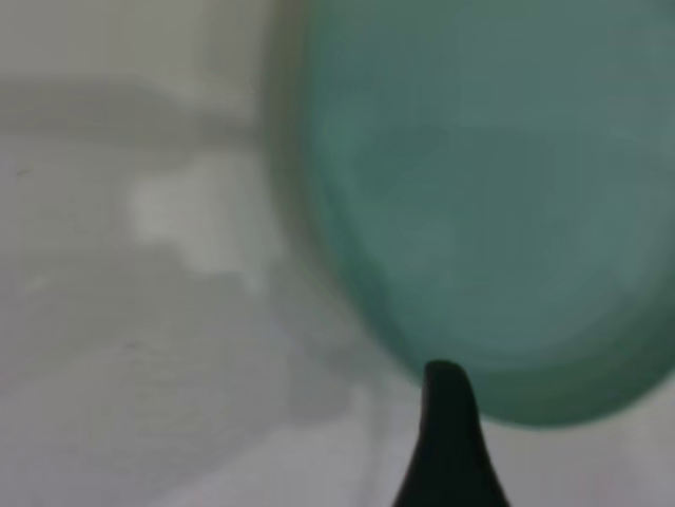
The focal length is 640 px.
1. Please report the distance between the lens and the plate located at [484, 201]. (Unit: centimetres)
23.0 cm
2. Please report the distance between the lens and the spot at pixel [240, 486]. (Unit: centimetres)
20.5 cm
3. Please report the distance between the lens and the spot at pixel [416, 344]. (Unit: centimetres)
22.5 cm
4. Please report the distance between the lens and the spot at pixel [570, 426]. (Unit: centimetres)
25.5 cm
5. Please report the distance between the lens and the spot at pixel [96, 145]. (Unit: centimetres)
17.7 cm
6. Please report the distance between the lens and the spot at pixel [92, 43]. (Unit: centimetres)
17.5 cm
